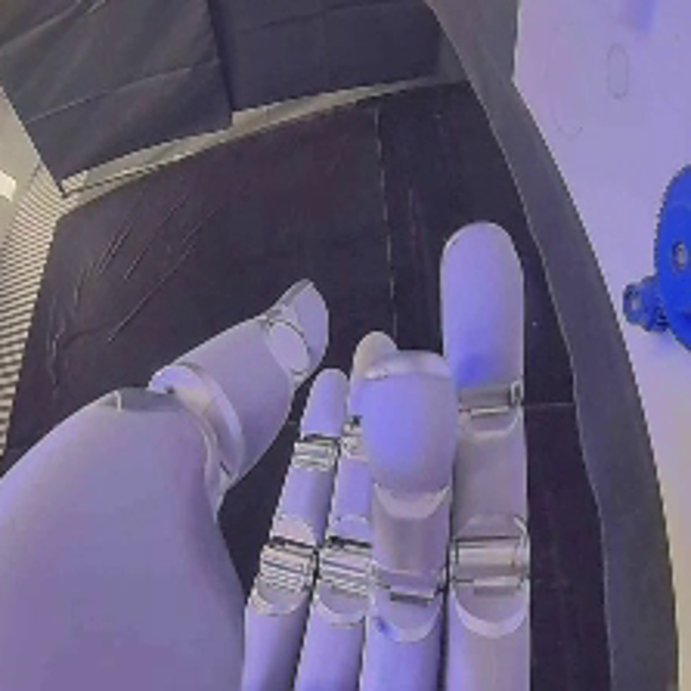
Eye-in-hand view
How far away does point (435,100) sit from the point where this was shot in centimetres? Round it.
114 centimetres from the camera.
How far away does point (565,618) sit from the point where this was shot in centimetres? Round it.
58 centimetres from the camera.
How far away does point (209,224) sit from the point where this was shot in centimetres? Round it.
105 centimetres from the camera.
